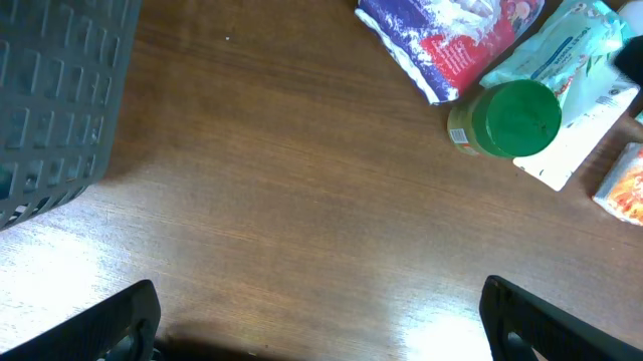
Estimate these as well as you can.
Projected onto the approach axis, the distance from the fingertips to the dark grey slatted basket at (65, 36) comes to 179 millimeters.
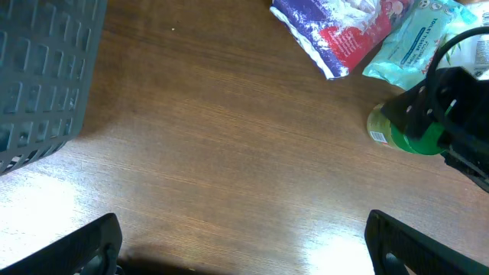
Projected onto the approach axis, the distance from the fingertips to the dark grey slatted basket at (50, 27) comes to 180 millimeters.
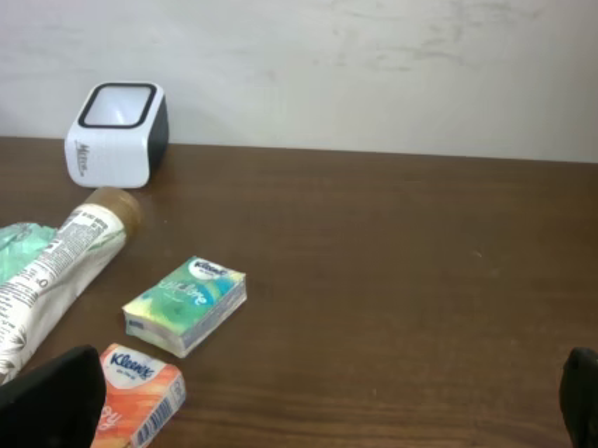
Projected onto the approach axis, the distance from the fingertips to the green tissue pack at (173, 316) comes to 173 millimeters.
